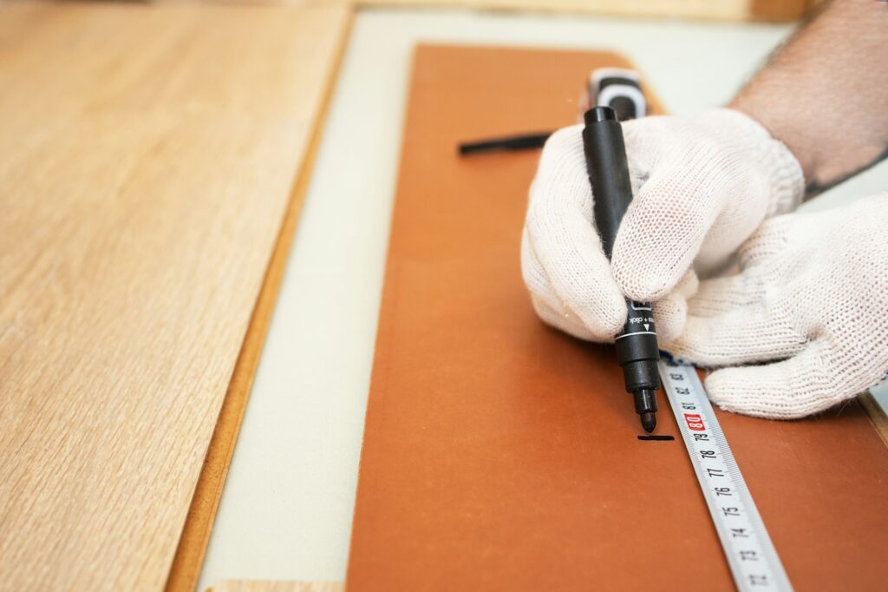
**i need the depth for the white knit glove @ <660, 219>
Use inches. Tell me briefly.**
Relative to the camera, the white knit glove @ <660, 219> sits at a depth of 14.7 inches.

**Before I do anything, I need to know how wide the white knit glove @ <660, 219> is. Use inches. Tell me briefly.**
The real width of the white knit glove @ <660, 219> is roughly 3.5 inches.

